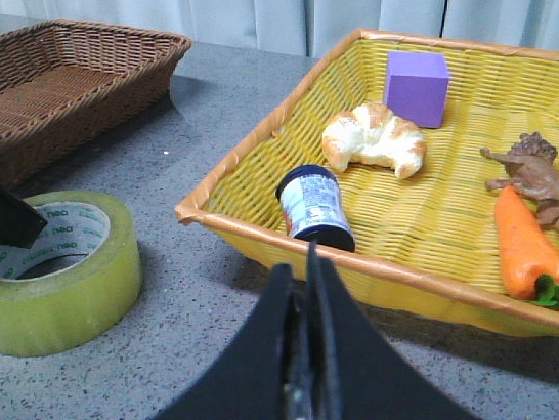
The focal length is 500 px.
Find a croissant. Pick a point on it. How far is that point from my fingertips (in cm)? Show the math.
Where the fingertips would meet: at (307, 300), depth ≈ 11.7 cm
Croissant: at (372, 138), depth ≈ 46.7 cm
Ahead = object depth - fingertip depth = 46.7 - 11.7 = 35.0 cm
Right of the fingertips ≈ 6.9 cm
Down from the fingertips ≈ -5.4 cm
Distance = √(ahead² + right² + down²) = √(35.0² + 6.9² + (-5.4)²) = 36.1 cm
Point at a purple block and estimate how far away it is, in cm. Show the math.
Location: (418, 88)
Edges: (385, 86), (447, 92)
Apparent size = √((447 - 385)² + (92 - 86)²) = 62 px
Actual size ≈ 6.3 cm
Depth = focal length · actual size / apparent size = 500 · 6.3 / 62 = 50.8 cm
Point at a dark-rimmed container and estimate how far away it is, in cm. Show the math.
Location: (313, 208)
Edges: (285, 220), (341, 204)
Apparent size = √((341 - 285)² + (220 - 204)²) = 58 px
Actual size ≈ 4.1 cm
Depth = focal length · actual size / apparent size = 500 · 4.1 / 58 = 35.3 cm
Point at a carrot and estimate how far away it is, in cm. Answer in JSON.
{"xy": [523, 241], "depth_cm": 33.7}
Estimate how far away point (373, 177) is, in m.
0.469
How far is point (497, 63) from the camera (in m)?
0.566
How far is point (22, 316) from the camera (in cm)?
30.1
